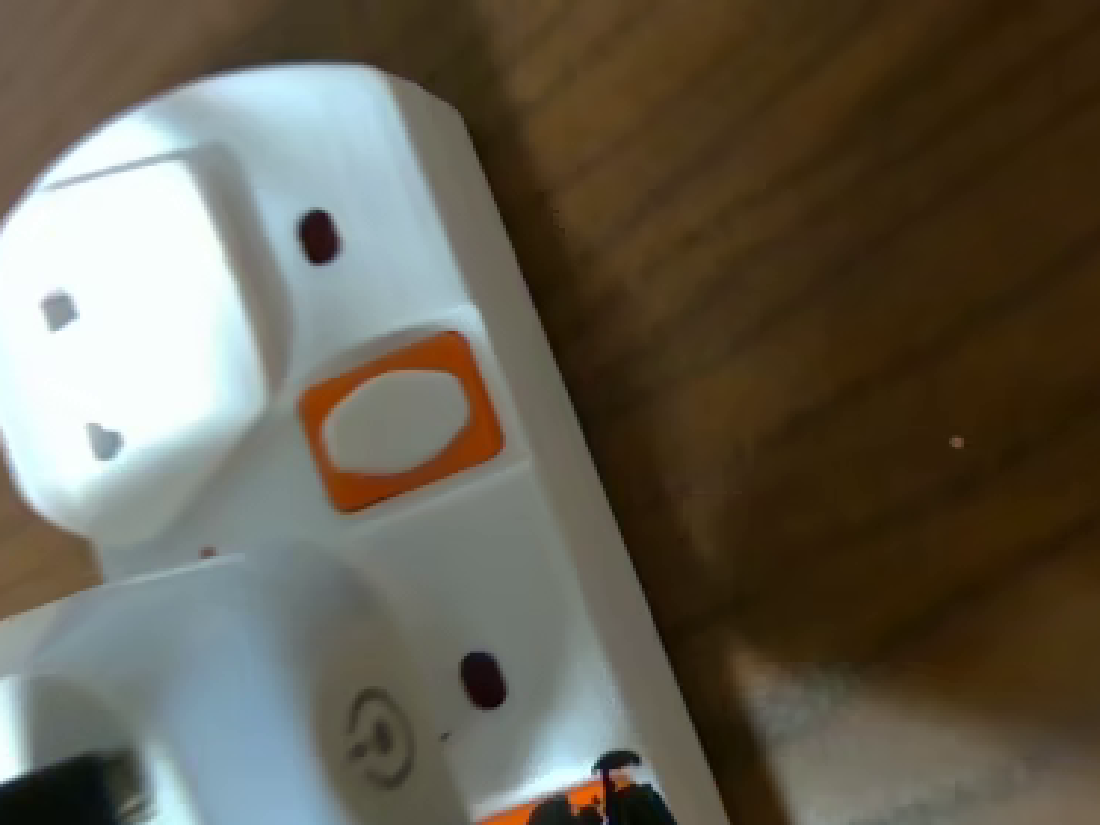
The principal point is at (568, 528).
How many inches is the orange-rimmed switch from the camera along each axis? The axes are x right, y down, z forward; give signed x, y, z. (-0.8, -0.5, 4.5)
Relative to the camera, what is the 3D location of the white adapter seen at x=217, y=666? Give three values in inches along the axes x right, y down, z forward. (-1.3, 0.5, 3.5)
